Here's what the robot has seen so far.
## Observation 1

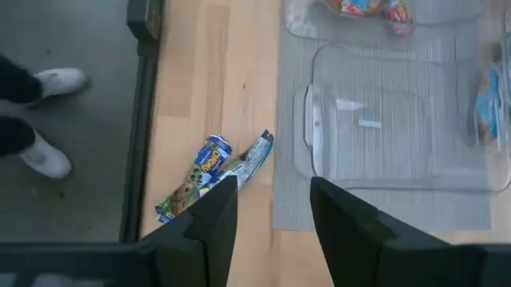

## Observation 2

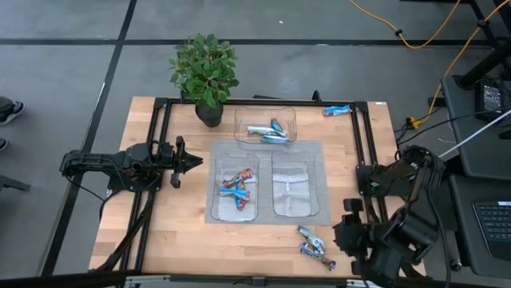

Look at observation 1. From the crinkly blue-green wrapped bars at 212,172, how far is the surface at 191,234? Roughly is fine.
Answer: 306 mm
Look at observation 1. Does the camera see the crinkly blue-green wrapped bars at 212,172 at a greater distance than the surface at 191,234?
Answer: yep
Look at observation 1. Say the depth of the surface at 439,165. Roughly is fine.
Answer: 422 mm
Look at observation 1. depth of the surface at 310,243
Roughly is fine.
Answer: 380 mm
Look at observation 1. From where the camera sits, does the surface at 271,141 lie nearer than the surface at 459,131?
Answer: yep
